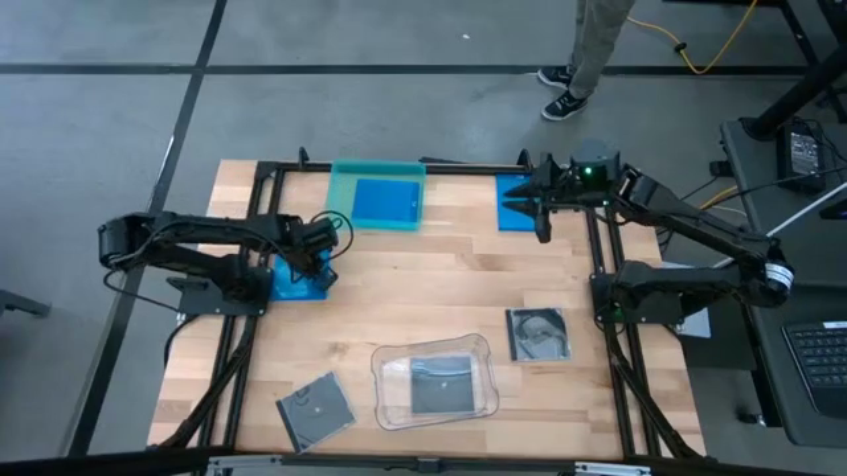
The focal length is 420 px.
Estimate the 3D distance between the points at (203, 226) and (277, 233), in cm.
13.0
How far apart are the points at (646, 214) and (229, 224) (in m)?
0.73
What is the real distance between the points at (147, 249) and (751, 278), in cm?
98.7
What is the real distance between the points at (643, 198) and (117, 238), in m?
0.87
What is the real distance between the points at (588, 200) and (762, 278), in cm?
29.2
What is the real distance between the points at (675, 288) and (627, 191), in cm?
27.0
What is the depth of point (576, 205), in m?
0.78
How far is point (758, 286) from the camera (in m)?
0.68
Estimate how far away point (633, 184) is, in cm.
72.3
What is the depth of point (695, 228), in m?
0.68
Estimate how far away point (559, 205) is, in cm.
79.6
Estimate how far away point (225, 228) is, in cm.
76.4
